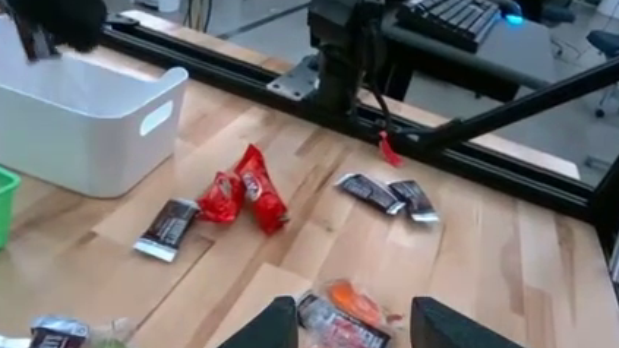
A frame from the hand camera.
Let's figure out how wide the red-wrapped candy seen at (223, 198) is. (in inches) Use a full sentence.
The width across the red-wrapped candy seen at (223, 198) works out to 1.5 inches.
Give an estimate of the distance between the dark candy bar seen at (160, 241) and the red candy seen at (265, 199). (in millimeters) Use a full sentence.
In the real scene, the dark candy bar seen at (160, 241) and the red candy seen at (265, 199) are separated by 100 millimeters, point to point.
